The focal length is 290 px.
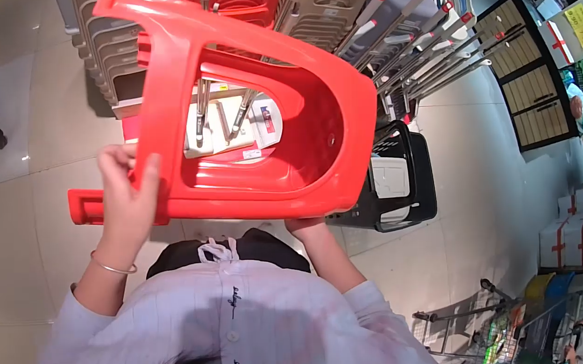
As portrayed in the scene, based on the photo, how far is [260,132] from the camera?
4.837 feet

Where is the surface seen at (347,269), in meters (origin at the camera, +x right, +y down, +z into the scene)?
(0.101, 0.151, 0.483)

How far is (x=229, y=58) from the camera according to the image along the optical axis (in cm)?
58.8

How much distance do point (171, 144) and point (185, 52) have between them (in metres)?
0.11

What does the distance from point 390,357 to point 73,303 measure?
1.144 ft

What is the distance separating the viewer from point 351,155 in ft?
1.53

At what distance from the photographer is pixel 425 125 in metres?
1.94

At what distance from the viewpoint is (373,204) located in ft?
2.99

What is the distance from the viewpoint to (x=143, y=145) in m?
0.30

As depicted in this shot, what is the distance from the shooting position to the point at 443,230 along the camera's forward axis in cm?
186.2

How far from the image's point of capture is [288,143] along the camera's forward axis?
69.7 centimetres

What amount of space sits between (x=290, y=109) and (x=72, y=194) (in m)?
0.52

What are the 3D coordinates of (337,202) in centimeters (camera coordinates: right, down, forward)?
(7.9, 3.4, 49.2)

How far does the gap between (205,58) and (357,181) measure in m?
0.42

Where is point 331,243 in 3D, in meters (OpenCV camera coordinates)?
(0.074, 0.110, 0.509)

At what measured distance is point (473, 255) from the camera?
6.430 feet
